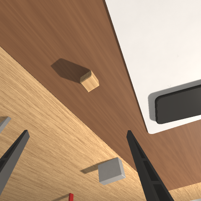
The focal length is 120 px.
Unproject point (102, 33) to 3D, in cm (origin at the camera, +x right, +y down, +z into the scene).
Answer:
(0.2, -9.8, 17.8)

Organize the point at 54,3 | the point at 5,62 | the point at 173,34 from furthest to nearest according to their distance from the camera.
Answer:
1. the point at 5,62
2. the point at 173,34
3. the point at 54,3

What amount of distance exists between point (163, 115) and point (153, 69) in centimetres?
10.7

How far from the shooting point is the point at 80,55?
0.625 feet

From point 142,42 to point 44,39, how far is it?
14.5cm

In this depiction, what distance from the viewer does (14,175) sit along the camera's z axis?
2.045 m

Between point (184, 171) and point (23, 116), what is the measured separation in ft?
4.875

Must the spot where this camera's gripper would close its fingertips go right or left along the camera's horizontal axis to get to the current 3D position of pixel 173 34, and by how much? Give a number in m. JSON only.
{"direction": "right", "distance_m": 0.128}

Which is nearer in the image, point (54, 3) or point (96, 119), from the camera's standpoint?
point (54, 3)

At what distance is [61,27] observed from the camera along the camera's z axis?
16.7cm

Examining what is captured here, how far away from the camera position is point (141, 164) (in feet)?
0.287

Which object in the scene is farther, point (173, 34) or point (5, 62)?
point (5, 62)

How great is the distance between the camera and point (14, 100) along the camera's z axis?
1205mm

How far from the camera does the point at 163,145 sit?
13.63 inches

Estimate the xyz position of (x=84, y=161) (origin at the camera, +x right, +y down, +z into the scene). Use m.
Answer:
(-0.269, 0.994, 1.956)

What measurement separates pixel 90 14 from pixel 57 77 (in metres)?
0.106

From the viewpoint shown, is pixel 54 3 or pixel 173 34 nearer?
pixel 54 3

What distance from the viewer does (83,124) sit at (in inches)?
59.05

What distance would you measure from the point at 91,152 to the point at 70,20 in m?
1.904

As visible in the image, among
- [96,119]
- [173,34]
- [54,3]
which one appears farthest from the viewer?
[96,119]

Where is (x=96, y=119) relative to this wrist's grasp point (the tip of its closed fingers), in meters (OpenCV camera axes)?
(0.011, 0.011, 0.157)

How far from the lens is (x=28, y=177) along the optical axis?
6.952 feet

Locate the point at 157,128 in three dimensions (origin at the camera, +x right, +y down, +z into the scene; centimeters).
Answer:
(13.4, 6.7, 30.3)

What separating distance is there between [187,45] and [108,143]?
25.5 cm

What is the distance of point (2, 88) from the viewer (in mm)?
1119

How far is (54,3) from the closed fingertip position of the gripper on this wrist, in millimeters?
166
